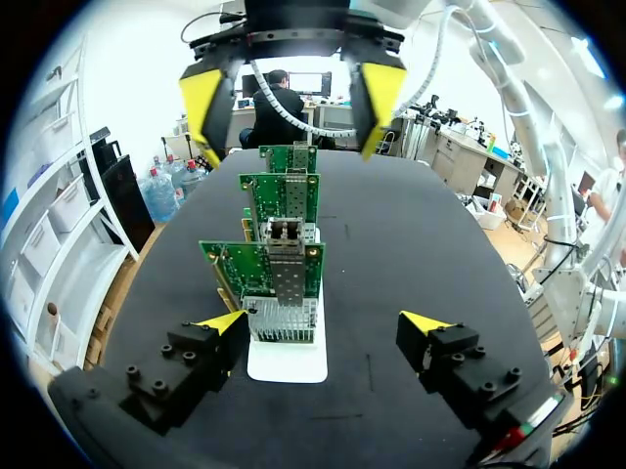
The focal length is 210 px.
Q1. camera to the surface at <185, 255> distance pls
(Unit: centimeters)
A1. 27.3

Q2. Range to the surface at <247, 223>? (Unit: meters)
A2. 0.181

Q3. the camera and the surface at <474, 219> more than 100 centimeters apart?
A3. no

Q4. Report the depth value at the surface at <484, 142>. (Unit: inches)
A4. 78.5

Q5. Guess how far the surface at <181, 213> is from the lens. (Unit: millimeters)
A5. 352

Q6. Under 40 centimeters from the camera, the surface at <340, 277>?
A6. yes

